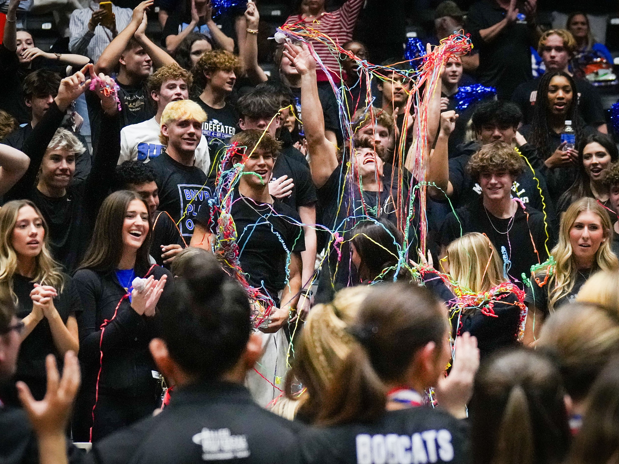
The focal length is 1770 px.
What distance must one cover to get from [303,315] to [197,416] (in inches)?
189

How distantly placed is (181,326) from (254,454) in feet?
1.36

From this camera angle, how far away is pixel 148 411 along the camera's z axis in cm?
740

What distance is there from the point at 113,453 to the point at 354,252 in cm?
371

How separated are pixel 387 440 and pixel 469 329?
13.0 ft

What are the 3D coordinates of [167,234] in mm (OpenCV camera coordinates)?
(-750, 11, 9395)

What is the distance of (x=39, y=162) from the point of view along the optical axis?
8788mm

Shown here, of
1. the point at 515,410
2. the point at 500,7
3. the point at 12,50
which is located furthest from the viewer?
the point at 500,7

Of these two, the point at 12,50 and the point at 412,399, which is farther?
the point at 12,50

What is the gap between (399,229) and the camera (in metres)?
8.09

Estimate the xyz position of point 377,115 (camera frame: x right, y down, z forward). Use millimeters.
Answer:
(397, -682, 10397)

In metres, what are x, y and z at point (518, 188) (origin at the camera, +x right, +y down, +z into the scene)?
(1.23, -0.26, 10.37)

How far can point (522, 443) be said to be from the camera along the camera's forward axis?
3.62 metres

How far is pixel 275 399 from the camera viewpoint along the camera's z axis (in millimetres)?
7509

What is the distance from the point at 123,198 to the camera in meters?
8.11

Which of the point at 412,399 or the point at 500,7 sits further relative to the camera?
the point at 500,7

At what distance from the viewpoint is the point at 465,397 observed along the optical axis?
4.54m

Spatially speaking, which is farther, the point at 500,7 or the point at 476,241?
the point at 500,7

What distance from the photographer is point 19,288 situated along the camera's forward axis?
7589 millimetres

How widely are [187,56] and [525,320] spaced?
544cm

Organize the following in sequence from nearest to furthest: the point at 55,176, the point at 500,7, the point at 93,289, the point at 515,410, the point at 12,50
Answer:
1. the point at 515,410
2. the point at 93,289
3. the point at 55,176
4. the point at 12,50
5. the point at 500,7

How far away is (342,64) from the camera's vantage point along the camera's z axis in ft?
44.1

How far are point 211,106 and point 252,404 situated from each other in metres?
7.55
